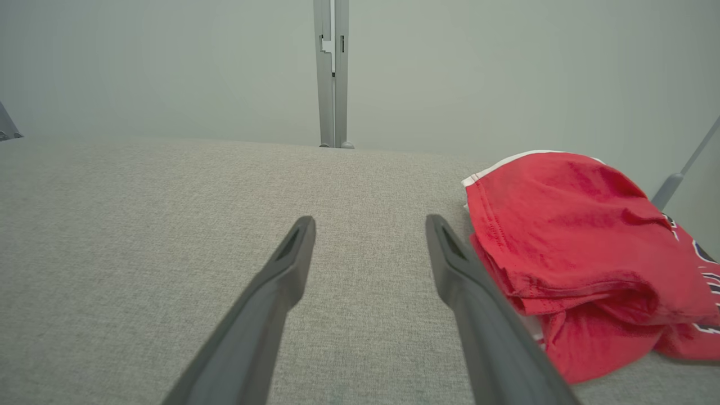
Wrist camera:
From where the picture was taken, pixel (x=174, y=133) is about 795mm away.
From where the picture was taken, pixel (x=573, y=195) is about 216mm away.
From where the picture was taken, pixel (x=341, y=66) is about 679mm away.
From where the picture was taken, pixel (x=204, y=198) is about 301mm away.
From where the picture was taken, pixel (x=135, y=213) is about 276mm away.
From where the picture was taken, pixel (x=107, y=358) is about 168mm away.
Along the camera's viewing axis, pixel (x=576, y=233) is 197mm out.
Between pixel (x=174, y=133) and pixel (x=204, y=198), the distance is 647mm.
